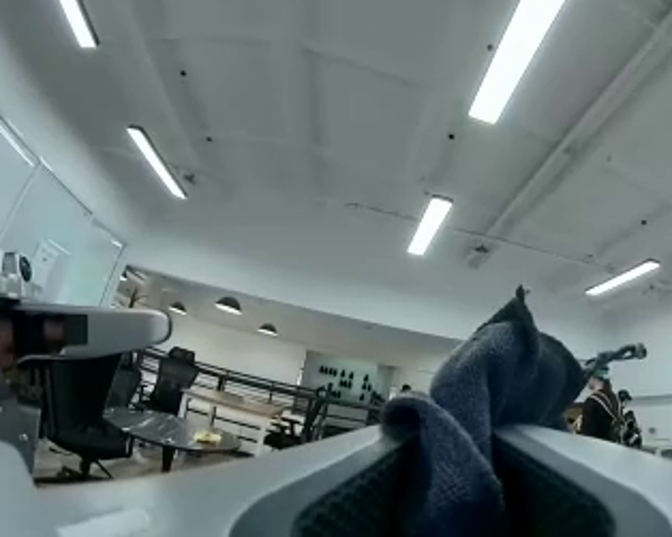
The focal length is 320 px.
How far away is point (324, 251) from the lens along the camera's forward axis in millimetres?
5083

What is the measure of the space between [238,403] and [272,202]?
3045 millimetres

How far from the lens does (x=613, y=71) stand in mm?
1584

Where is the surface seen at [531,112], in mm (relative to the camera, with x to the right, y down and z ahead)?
(1638, -1428, 2290)

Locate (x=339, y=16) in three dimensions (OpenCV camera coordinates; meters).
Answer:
(-0.117, -2.062, 2.322)

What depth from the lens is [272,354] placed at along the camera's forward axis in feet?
23.531

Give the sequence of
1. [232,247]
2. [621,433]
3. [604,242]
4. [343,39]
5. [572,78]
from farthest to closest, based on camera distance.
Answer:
[232,247], [604,242], [343,39], [572,78], [621,433]

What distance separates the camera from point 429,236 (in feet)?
10.911

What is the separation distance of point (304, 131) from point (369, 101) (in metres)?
0.958

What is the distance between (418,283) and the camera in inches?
194.36

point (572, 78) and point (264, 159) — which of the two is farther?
point (264, 159)

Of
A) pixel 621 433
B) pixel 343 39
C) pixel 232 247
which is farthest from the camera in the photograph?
pixel 232 247

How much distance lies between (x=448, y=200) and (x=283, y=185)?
2.825 m

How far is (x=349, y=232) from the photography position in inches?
204.25

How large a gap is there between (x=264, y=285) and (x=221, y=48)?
307.0cm

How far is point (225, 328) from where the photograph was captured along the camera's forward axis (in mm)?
7412

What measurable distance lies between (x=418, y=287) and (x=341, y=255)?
129.6 centimetres

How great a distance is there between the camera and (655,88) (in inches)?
54.43

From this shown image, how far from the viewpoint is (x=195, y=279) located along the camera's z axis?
16.230 feet

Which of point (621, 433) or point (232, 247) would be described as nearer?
point (621, 433)

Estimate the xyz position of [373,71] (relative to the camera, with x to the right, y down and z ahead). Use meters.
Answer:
(0.241, -1.792, 2.689)

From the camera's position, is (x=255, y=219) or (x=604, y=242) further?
(x=255, y=219)

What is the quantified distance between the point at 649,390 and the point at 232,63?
7.098 m
